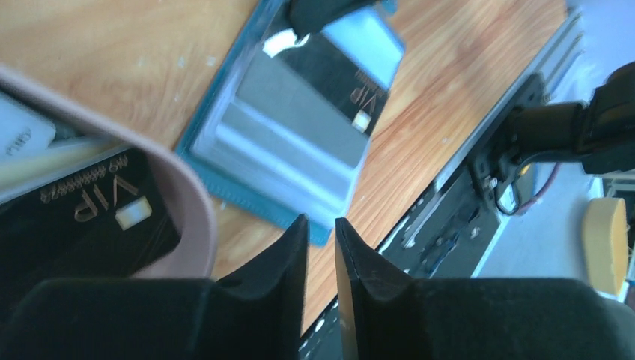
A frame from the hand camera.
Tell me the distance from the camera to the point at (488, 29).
0.329 metres
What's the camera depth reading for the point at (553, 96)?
0.454 metres
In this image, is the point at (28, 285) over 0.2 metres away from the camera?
no
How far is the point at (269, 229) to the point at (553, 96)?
0.473 metres
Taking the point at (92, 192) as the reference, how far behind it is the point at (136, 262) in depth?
0.024 metres
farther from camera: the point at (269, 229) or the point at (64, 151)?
the point at (269, 229)
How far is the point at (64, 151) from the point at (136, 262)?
0.048 metres
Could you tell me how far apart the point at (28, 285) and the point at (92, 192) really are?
0.035 metres
